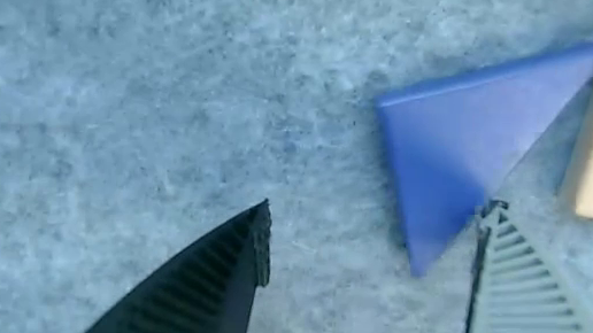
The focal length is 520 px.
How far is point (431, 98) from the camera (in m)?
0.109
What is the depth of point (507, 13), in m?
0.110
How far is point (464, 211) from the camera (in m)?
0.120
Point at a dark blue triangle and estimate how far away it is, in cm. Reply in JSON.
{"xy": [459, 131], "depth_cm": 11.2}
